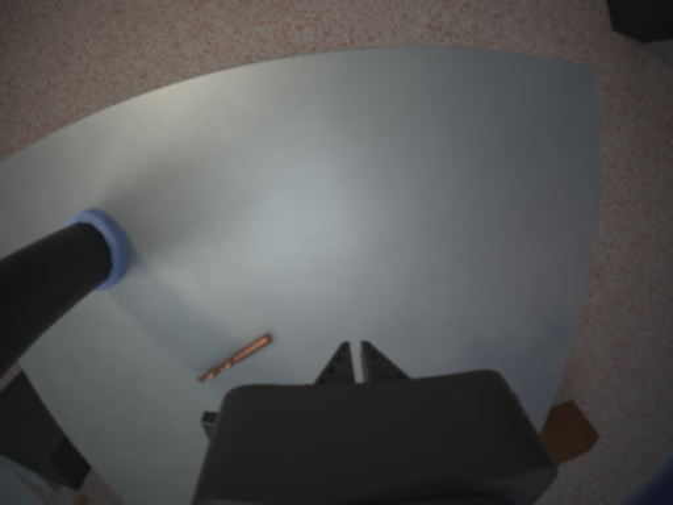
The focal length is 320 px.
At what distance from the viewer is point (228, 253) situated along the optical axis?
297mm

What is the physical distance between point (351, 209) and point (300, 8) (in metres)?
0.813

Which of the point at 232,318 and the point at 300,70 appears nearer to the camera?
the point at 300,70

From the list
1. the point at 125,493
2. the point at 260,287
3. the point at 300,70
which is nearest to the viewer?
the point at 300,70

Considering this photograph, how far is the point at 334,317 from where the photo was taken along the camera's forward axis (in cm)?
32.2

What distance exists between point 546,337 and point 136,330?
20.17 inches

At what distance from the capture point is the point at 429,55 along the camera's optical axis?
0.240 m

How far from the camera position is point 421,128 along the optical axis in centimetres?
26.2

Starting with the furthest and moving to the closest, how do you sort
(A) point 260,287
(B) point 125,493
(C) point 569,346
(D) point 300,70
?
1. (B) point 125,493
2. (C) point 569,346
3. (A) point 260,287
4. (D) point 300,70

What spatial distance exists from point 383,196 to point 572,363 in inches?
61.05

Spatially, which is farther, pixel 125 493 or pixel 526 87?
pixel 125 493

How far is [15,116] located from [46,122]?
9.79 inches

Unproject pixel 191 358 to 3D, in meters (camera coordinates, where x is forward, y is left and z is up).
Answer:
(0.338, 0.172, -0.125)

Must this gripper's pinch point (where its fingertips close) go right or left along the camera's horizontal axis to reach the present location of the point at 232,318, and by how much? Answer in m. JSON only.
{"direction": "left", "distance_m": 0.118}

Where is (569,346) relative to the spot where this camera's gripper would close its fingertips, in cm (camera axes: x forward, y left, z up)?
(21.5, -31.7, -8.9)

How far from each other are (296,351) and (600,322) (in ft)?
5.007

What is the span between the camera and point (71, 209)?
0.903 ft

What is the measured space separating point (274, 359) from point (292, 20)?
34.99 inches

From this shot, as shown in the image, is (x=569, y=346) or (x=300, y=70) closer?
(x=300, y=70)

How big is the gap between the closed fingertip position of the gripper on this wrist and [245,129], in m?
0.213

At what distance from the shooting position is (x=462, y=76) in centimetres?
24.6

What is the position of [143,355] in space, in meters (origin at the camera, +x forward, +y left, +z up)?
(0.339, 0.242, -0.130)

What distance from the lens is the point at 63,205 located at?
0.896ft

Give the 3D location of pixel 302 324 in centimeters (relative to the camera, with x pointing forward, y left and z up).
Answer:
(32.4, 3.5, -7.4)

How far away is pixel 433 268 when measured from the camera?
306mm

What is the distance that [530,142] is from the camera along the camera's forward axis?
26.5 centimetres

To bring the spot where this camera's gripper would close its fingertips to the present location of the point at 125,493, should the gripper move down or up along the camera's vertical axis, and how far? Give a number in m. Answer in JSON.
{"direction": "down", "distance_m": 0.526}
